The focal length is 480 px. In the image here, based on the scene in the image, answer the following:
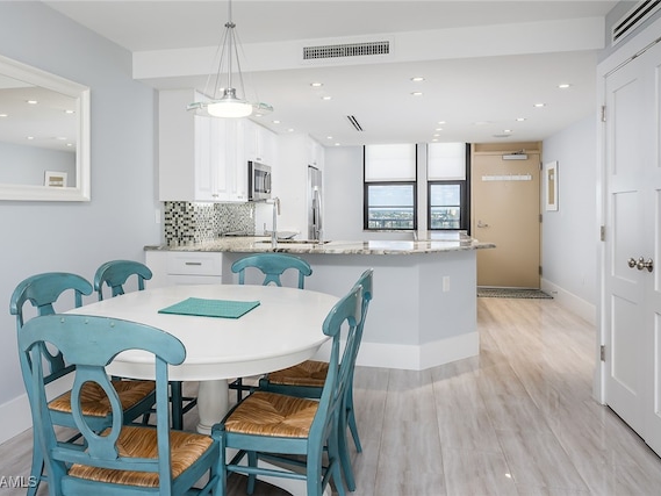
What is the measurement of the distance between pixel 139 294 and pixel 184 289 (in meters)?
0.23

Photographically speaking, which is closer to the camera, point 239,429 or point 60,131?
point 239,429

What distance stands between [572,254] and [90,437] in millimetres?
5990

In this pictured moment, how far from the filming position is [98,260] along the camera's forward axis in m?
3.37

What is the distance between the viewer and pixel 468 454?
7.74 ft

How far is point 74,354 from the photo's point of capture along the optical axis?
50.1 inches

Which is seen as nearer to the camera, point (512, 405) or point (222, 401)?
point (222, 401)

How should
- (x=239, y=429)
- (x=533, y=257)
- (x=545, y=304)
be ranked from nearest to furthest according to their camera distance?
(x=239, y=429), (x=545, y=304), (x=533, y=257)

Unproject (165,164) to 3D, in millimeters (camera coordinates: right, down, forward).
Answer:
(-1393, -706, 4049)

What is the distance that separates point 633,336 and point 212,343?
2302 mm

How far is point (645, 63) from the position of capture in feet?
8.10

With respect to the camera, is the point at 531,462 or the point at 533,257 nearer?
the point at 531,462

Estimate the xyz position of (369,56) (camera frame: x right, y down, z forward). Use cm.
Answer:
(27, -133, 333)

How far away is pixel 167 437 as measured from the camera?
132cm

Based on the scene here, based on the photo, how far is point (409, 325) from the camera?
373cm

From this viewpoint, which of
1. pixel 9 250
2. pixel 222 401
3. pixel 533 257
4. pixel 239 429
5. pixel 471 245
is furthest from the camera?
pixel 533 257

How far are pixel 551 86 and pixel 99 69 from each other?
354 cm

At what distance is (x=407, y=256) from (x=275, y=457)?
2.06 metres

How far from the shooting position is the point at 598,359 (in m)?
3.03

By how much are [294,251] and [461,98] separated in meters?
2.17

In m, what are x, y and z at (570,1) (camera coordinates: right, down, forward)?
(1.41, -1.45, 2.83)

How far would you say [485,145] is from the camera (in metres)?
7.45

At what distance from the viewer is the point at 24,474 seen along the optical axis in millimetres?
2202
